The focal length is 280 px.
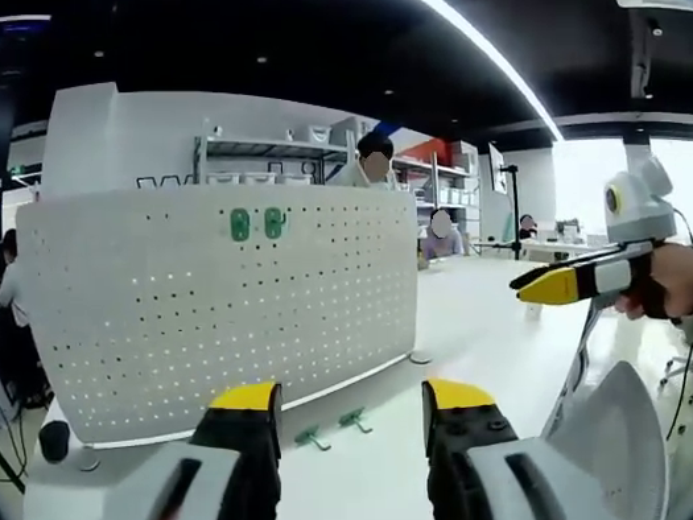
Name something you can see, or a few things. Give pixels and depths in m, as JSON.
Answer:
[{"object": "white pegboard mounting plate", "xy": [219, 306], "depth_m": 0.351}]

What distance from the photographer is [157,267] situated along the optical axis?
0.296 m

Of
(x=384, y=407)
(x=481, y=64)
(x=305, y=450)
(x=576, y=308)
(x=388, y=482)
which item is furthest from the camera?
(x=481, y=64)

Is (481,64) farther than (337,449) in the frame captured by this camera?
Yes

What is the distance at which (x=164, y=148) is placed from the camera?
2.174m

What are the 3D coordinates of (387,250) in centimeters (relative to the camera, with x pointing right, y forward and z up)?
(7.8, 53.3, 1.9)

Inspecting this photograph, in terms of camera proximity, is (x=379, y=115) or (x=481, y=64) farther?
(x=379, y=115)

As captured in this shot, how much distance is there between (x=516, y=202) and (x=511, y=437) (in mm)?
2309

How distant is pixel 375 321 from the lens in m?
0.533

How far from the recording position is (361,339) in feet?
1.692

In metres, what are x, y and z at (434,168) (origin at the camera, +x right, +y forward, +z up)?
(1.173, 3.438, 1.212)

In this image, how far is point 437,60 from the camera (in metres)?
2.344

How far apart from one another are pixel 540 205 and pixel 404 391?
5.553 m

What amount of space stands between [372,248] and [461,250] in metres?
2.178

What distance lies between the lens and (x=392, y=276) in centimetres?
54.9

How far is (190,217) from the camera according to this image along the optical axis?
316 mm

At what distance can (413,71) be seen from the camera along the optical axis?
8.517 ft

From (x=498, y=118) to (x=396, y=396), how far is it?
4.935 meters
